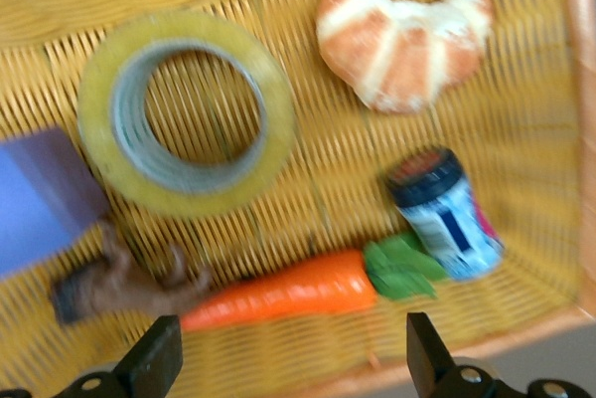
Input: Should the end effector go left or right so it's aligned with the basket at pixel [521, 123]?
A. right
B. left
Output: A
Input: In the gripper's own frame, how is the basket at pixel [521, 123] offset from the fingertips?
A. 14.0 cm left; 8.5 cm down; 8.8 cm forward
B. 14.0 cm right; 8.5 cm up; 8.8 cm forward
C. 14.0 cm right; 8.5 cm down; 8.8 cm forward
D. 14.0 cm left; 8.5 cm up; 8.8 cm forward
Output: B
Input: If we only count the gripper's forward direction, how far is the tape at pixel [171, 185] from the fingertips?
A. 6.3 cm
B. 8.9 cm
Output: A
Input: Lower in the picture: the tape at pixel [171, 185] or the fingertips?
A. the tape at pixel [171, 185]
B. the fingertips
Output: B
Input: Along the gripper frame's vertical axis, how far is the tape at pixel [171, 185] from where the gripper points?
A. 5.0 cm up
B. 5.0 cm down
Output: A
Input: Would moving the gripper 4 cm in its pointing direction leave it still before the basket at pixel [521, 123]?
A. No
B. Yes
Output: B
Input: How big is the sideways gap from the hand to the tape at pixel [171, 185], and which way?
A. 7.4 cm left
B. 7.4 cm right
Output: A
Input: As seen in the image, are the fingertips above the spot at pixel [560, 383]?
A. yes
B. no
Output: A
